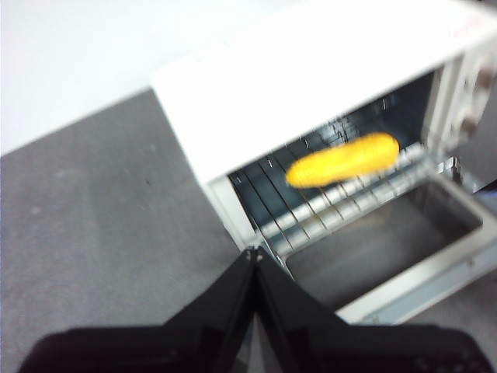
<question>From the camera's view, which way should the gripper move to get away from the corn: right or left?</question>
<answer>left</answer>
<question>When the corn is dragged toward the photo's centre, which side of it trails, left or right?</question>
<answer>right</answer>
